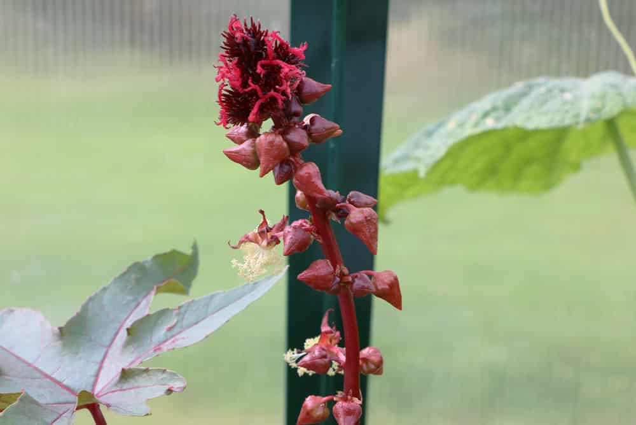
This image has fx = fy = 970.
Q1. need width of the red seed capsule at <364, 227>
A1. 7 mm.

Q2. need width of the red plant stem at <341, 299>
A2. 4 mm.

Q3. need width of the spiky red flower at <255, 72>
A3. 22 mm.

Q4. Check the length of the yellow pollen cluster at <257, 261>.
A4. 13 mm.

Q5. Give the depth of the spiky red flower at <255, 72> relative to the camera.
A5. 229 mm.

Q6. Distance between the red plant stem at <341, 299> and the red seed capsule at <364, 227> please
A6. 22 mm.

